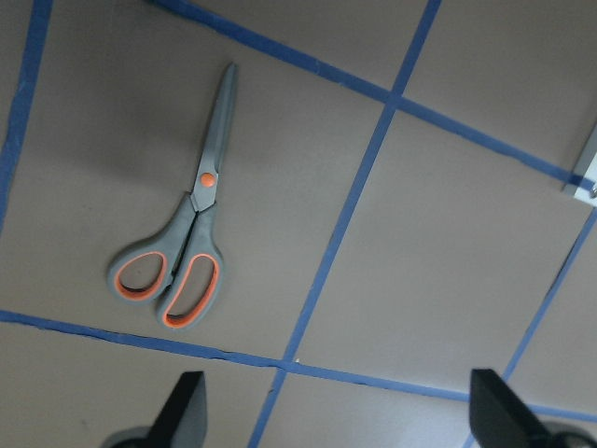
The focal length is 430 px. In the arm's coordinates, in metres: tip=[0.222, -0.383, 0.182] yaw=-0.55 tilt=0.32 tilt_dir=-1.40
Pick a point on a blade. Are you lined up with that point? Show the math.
Blade: pixel (216, 142)
Spot straight below the gripper: (264, 221)
Gap right in the picture ≈ -0.031 m
Gap up in the picture ≈ 0.063 m
Picture right, in the arm's axes = (cos(yaw), sin(yaw)) = (cos(-0.55), sin(-0.55)) = (0.853, -0.523)
Picture up, in the arm's axes = (-sin(yaw), cos(yaw)) = (0.523, 0.853)
Move = gap right * picture right + gap up * picture up = -0.031 * (0.853, -0.523) + 0.063 * (0.523, 0.853) = (0.007, 0.070) m
Target = tip + move = (0.222, -0.383) + (0.007, 0.070) = (0.229, -0.313) m
Length of the move = sqrt(0.007^2 + 0.070^2) = 0.070 m
Lined up (within 0.02 m)? 0.070 >= 0.02, so no
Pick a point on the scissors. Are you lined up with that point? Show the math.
Scissors: pixel (185, 242)
Spot straight below the gripper: (264, 221)
Gap right in the picture ≈ -0.061 m
Gap up in the picture ≈ -0.010 m
Picture right, in the arm's axes = (cos(yaw), sin(yaw)) = (cos(-0.55), sin(-0.55)) = (0.853, -0.523)
Picture up, in the arm's axes = (-sin(yaw), cos(yaw)) = (0.523, 0.853)
Move = gap right * picture right + gap up * picture up = -0.061 * (0.853, -0.523) + (-0.010) * (0.523, 0.853) = (-0.057, 0.023) m
Target = tip + move = (0.222, -0.383) + (-0.057, 0.023) = (0.165, -0.360) m
Length of the move = sqrt((-0.057)^2 + 0.023^2) = 0.061 m
Lined up (within 0.02 m)? 0.061 >= 0.02, so no
